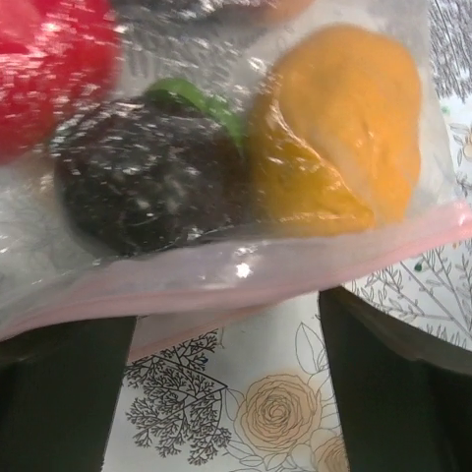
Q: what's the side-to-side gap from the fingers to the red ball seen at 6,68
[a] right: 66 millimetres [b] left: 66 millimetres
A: [b] left: 66 millimetres
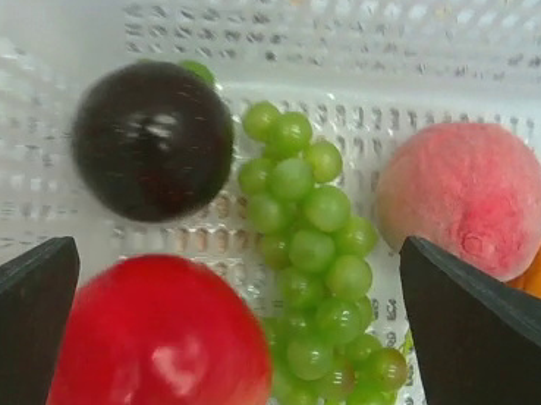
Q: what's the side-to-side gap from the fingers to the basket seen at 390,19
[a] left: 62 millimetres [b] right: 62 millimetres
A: [b] right: 62 millimetres
